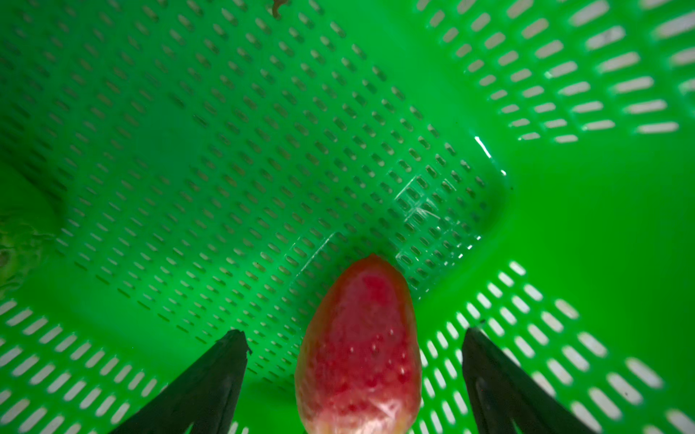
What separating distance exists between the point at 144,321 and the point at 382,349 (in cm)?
13.5

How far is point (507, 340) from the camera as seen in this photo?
0.121 metres

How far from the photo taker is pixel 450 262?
13.6 centimetres

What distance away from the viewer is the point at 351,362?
0.334ft

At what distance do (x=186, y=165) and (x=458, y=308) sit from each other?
16.0cm

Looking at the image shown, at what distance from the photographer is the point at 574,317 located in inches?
4.06

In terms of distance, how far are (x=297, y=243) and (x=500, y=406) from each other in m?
0.100

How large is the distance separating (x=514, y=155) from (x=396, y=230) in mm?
65

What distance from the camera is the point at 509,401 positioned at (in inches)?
2.67

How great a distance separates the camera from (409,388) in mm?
102

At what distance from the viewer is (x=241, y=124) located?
4.38 inches

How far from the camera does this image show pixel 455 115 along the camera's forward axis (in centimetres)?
11.3

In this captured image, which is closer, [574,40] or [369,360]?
[574,40]

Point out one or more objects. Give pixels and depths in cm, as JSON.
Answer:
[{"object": "strawberry", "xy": [361, 375], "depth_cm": 10.0}]

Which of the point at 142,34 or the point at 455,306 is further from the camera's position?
the point at 455,306

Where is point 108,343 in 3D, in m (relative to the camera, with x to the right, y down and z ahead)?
(-0.133, 0.070, 0.132)

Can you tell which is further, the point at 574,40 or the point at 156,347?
the point at 156,347

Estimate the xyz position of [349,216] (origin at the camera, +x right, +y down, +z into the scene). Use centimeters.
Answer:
(-0.1, 0.5, 12.6)
